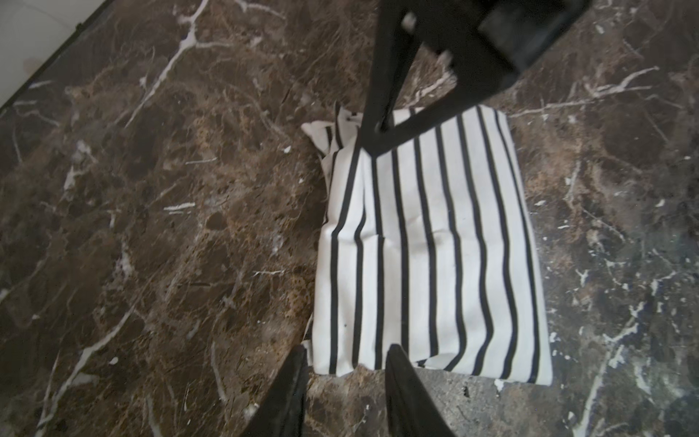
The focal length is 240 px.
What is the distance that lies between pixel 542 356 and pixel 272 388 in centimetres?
20.8

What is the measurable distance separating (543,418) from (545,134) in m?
0.23

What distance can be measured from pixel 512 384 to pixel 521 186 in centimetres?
15.2

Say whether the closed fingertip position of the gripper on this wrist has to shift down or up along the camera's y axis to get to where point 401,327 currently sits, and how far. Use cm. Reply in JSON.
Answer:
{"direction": "down", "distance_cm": 2.4}

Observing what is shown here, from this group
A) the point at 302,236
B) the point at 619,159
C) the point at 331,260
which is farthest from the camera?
the point at 619,159

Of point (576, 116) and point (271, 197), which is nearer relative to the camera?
point (271, 197)

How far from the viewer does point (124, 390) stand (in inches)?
7.21

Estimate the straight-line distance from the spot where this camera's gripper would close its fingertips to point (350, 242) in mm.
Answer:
95

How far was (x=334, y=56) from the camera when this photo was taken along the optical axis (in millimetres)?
246

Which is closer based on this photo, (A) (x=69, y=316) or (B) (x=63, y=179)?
(A) (x=69, y=316)

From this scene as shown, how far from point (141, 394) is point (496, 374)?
0.26m

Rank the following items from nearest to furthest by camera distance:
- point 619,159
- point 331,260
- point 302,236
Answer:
point 331,260 < point 302,236 < point 619,159

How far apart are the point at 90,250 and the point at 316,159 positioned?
0.660 feet

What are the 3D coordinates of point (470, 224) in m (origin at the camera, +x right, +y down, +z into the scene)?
(0.099, 0.004, 0.193)

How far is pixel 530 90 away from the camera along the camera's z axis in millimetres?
244

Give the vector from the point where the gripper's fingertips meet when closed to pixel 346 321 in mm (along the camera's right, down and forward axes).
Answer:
(0, 20, 82)

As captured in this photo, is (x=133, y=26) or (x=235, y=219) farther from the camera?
(x=133, y=26)

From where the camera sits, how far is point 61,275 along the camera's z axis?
0.650ft

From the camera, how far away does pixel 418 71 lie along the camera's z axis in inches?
9.63

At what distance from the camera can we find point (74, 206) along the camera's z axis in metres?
0.21

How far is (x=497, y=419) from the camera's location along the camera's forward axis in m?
0.19

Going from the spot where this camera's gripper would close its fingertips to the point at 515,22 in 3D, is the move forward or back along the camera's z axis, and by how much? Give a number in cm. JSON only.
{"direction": "back", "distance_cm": 2.3}

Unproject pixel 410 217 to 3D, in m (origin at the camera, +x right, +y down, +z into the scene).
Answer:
(0.051, 0.000, 0.194)

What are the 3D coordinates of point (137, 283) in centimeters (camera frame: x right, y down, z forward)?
(-17.0, 5.0, 19.8)

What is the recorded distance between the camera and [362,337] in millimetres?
177

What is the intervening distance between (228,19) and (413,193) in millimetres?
252

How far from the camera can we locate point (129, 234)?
20.6 centimetres
